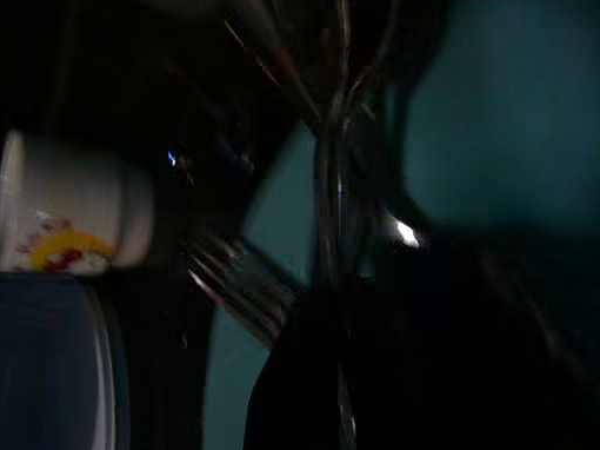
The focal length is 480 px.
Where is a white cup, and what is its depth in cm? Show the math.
Position in the image: (73, 211)
Edge pixels: (68, 273), (82, 149)
Apparent size = sqrt((82 - 68)^2 + (273 - 149)^2) = 125 px
Actual size ≈ 7.7 cm
Depth = focal length * actual size / apparent size = 480 * 7.7 / 125 = 29.6 cm
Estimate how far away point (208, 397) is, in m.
0.189
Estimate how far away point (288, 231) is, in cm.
15.7
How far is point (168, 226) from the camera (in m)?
0.299
